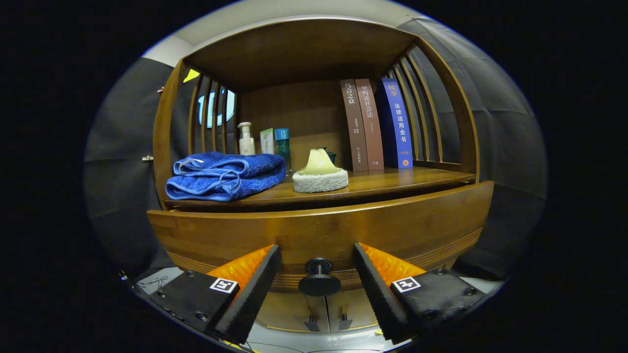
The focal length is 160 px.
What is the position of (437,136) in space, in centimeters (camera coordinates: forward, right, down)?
(25.5, 25.2, -11.4)

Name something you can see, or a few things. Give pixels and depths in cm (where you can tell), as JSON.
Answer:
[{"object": "folded blue towel", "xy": [225, 176], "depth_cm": 19.1}, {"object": "dark round knob", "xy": [319, 280], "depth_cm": 10.2}, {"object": "teal bottle", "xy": [283, 144], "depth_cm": 40.8}, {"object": "yellow-topped white sponge", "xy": [319, 175], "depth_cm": 19.2}, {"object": "pump bottle", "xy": [246, 140], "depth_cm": 40.0}, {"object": "wooden countertop", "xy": [393, 182]}]

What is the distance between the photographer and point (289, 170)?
0.432 m

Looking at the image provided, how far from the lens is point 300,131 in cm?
50.2

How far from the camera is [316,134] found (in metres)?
0.502

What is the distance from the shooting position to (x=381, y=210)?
0.443ft

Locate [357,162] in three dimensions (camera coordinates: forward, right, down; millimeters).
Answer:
(357, 91, -55)

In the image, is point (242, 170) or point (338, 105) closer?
point (242, 170)

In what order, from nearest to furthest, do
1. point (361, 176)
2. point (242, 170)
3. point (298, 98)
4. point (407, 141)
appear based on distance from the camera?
point (242, 170) < point (361, 176) < point (407, 141) < point (298, 98)

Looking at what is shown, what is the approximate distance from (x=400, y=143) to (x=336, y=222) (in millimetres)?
295

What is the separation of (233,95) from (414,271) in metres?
0.698

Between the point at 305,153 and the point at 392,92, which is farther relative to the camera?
the point at 305,153

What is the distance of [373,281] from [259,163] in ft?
0.700

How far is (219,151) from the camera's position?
0.388 metres

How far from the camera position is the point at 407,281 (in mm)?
61

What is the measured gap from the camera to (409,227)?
0.138 metres

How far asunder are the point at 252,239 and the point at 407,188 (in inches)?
7.09

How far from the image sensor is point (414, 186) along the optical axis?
0.552 ft
